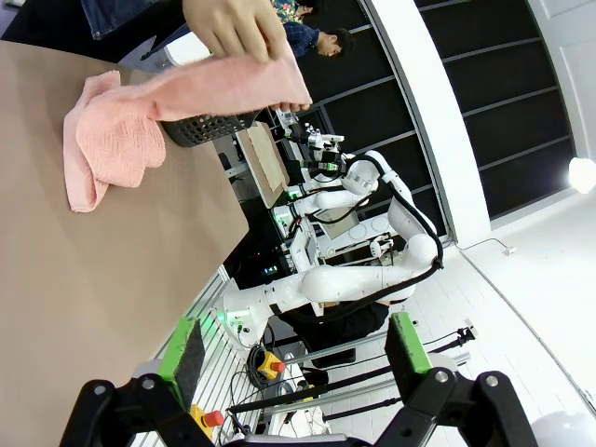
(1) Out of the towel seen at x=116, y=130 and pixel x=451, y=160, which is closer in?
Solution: The towel seen at x=116, y=130.
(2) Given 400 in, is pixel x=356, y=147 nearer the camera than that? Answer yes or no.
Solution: Yes.
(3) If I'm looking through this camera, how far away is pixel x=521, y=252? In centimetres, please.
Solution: 359.1 cm.
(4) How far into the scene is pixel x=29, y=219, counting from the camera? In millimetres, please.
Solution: 351 mm.
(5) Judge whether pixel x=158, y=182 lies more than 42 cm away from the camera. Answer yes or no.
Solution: Yes.
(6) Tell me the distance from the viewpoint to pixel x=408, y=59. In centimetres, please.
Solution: 402.6 cm.
